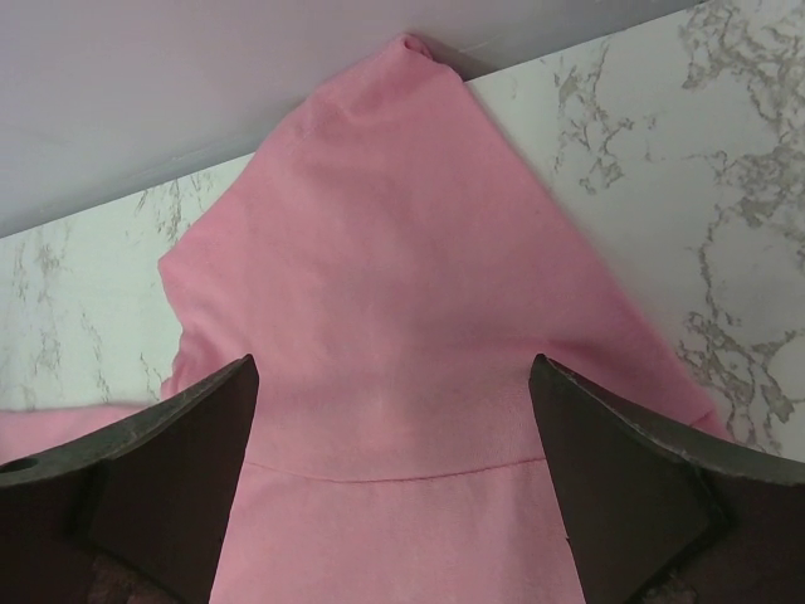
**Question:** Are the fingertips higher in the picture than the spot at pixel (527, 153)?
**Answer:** no

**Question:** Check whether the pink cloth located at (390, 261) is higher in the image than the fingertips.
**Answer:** yes

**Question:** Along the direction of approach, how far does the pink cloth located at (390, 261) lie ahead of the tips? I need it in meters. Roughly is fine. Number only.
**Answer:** 0.05

